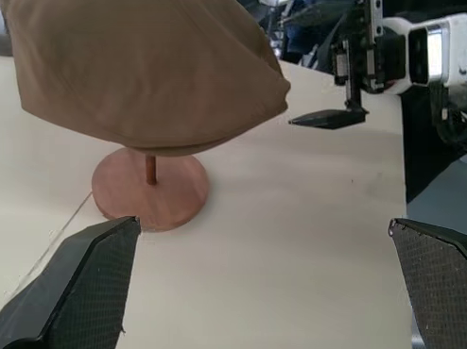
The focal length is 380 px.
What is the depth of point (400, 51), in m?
0.34
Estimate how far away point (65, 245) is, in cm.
7.7
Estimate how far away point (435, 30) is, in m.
0.33
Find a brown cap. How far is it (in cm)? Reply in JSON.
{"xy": [151, 63], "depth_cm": 25.6}
